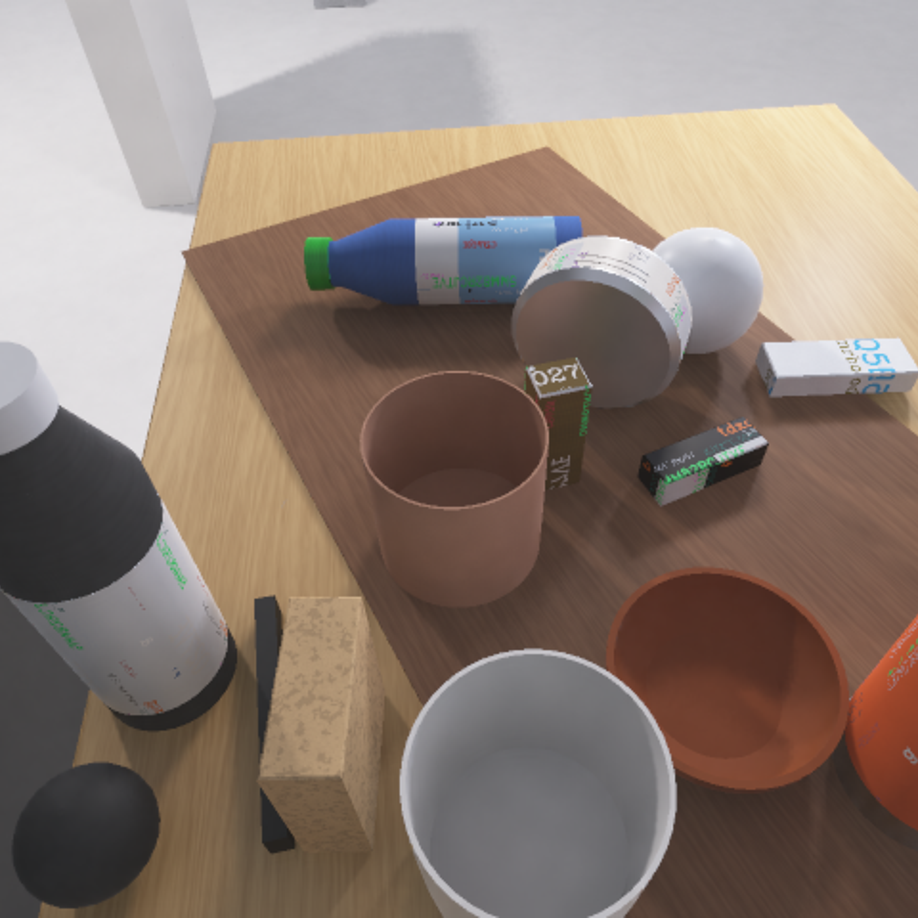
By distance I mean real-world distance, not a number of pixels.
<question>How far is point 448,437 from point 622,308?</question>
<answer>98 mm</answer>
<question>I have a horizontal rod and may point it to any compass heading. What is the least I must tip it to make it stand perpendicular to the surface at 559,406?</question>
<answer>0 deg</answer>
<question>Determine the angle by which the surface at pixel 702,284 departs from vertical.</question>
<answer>42 deg</answer>
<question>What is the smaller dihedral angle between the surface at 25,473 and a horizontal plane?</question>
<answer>68 deg</answer>
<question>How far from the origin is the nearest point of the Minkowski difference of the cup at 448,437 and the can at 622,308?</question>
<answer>62 mm</answer>
